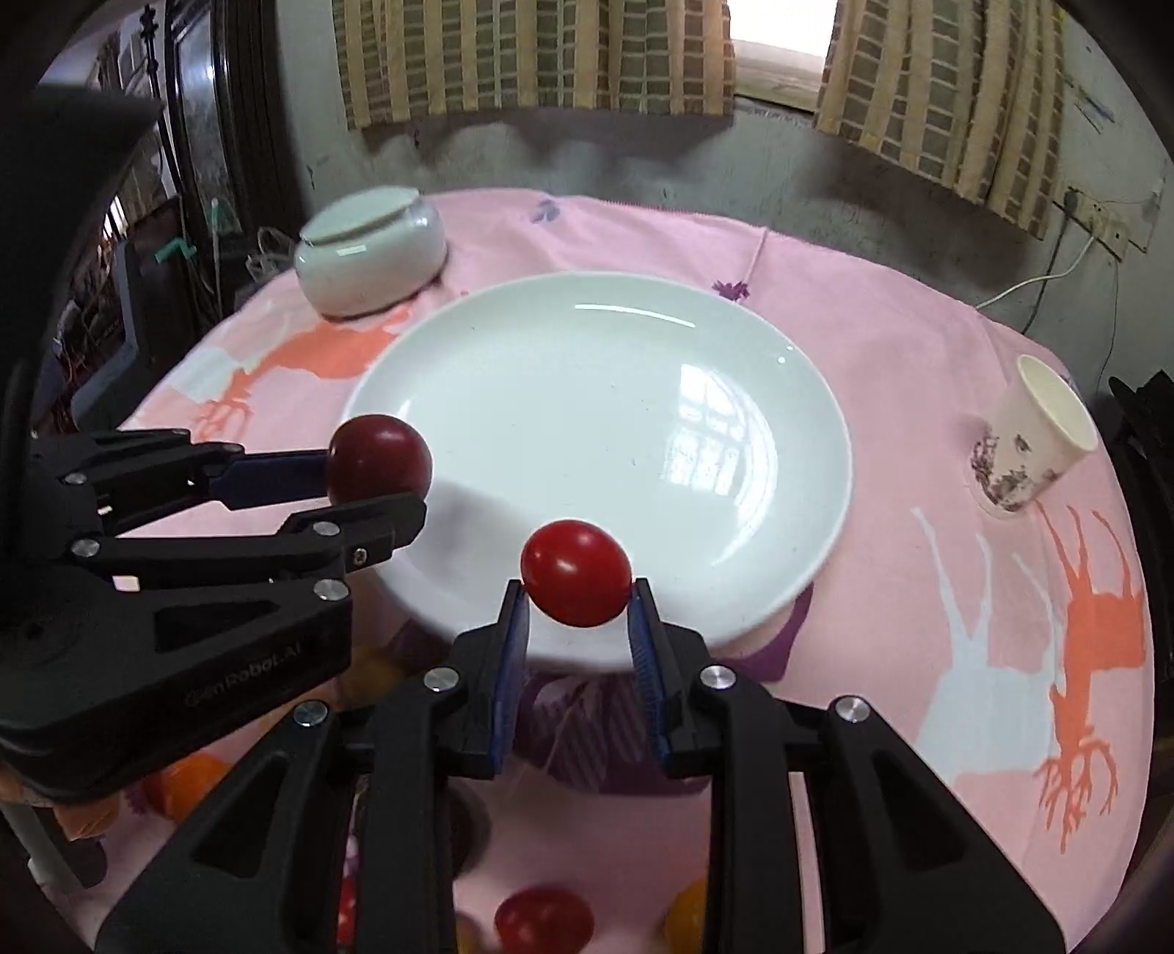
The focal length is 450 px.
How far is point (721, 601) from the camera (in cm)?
16.2
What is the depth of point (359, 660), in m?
0.154
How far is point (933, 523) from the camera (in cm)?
19.2
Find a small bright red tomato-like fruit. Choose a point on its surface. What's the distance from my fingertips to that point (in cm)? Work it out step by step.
Where the fingertips would meet: at (585, 603), depth ≈ 12.9 cm
Small bright red tomato-like fruit: at (576, 562), depth ≈ 10.9 cm
Ahead = object depth - fingertip depth = 10.9 - 12.9 = -2.0 cm
Right of the fingertips ≈ -0.2 cm
Down from the fingertips ≈ -1.6 cm
Straight-line distance = √(ahead² + right² + down²) = √((-2.0)² + (-0.2)² + (-1.6)²) = 2.6 cm
